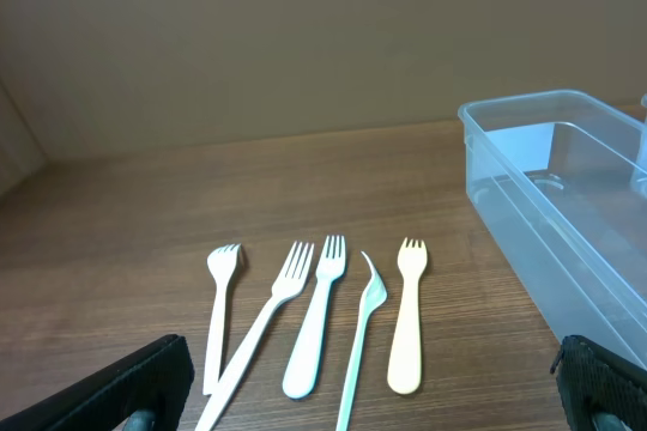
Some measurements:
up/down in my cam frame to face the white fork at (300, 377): down
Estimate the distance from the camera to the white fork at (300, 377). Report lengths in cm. roughly 26.6 cm
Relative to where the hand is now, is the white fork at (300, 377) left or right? left
